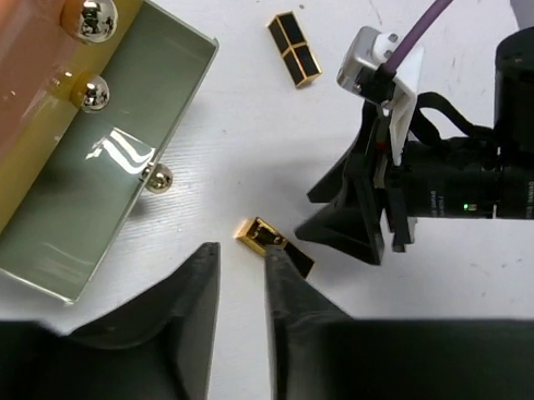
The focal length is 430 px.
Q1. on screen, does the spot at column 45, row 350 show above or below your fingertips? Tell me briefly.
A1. In the picture, the spot at column 45, row 350 is below the fingertips.

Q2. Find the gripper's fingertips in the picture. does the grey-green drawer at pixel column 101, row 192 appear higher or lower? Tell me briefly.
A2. The grey-green drawer at pixel column 101, row 192 is higher in the picture.

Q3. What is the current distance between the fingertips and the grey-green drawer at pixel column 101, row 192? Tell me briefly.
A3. That's about 6.8 inches.

